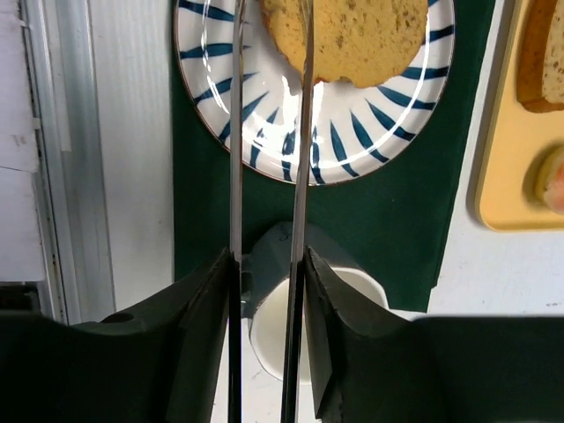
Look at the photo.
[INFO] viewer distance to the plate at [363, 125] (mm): 273
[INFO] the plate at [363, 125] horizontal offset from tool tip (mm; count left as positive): -70
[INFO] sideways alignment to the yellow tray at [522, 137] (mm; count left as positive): -228
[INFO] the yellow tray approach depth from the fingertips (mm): 178
